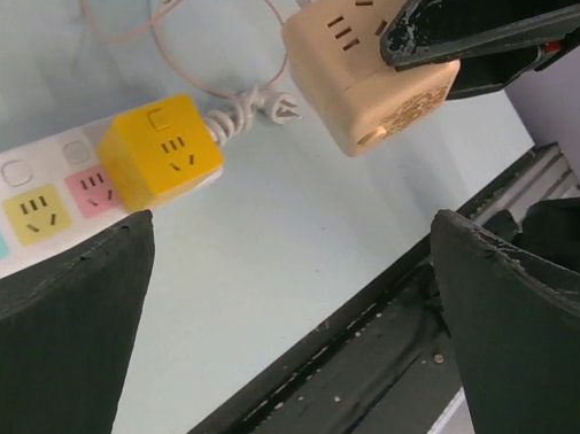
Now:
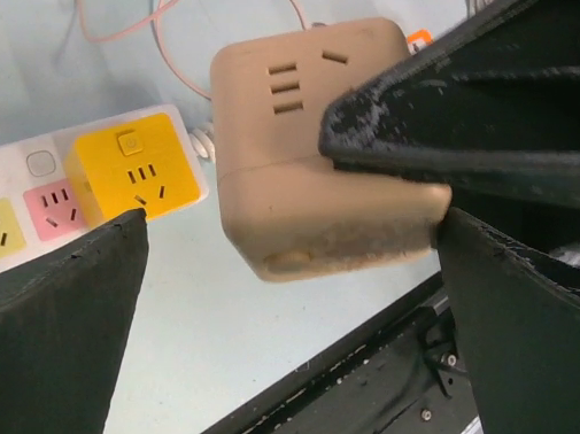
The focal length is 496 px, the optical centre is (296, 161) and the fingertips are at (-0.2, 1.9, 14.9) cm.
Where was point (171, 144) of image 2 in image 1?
[194, 119]
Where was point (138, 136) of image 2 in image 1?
[165, 113]
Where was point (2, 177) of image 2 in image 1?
[45, 166]
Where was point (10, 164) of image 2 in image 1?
[51, 154]
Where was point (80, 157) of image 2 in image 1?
[118, 135]
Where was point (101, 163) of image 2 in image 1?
[137, 138]
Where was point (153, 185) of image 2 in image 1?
[183, 154]
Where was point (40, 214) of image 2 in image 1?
[81, 195]
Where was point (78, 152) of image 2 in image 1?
[116, 131]
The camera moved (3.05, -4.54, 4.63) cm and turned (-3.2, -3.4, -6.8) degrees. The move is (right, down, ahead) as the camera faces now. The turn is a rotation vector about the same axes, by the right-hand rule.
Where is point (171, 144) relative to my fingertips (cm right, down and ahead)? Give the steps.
Match in image 1: (194, 119)
Lens distortion: small
Without the rotation = (194, 119) rotated by (3.2, 3.4, 6.8) degrees = (231, 82)
Shift in y = 82 - 144 = -62 px
Pixels from centre = 82 - 161 = -79 px
Depth = (focal length × move down - pixels from centre × move ahead) / shift = (496 × (-4.54) - (-79) × 4.63) / (-62) = (-2251.84 - (-365.77)) / (-62) = -1886.07 / (-62) = 30.4 cm
Right of the camera = (x - centre x) × depth / focal length = (171 - 296) × 30.4 / 496 = -7.7 cm
Down from the camera = (y - centre y) × depth / focal length = (144 - 161) × 30.4 / 496 = -1.0 cm
From the fingertips = (right, down, depth) - fingertips = (-7.7, -1.0, 30.4) - (-0.2, 1.9, 14.9) = (-7.5, -2.9, 15.5) cm
Would closing now pinch that exact spot? no
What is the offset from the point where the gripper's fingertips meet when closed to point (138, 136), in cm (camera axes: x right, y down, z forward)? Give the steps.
Match in image 1: (165, 113)
Lens distortion: small
Without the rotation = (165, 113) rotated by (3.2, 3.4, 6.8) degrees = (203, 72)
Shift in x = 203 - 138 = 65 px
Pixels from centre = 203 - 296 = -93 px
Depth = (focal length × move right - pixels from centre × move ahead) / shift = (496 × 3.05 - (-93) × 4.63) / 65 = (1512.8 - (-430.59)) / 65 = 1943.39 / 65 = 29.9 cm
Right of the camera = (x - centre x) × depth / focal length = (138 - 296) × 29.9 / 496 = -9.5 cm
Down from the camera = (y - centre y) × depth / focal length = (136 - 161) × 29.9 / 496 = -1.5 cm
From the fingertips = (right, down, depth) - fingertips = (-9.5, -1.5, 29.9) - (-0.2, 1.9, 14.9) = (-9.3, -3.4, 15.0) cm
Would closing now pinch that exact spot? no
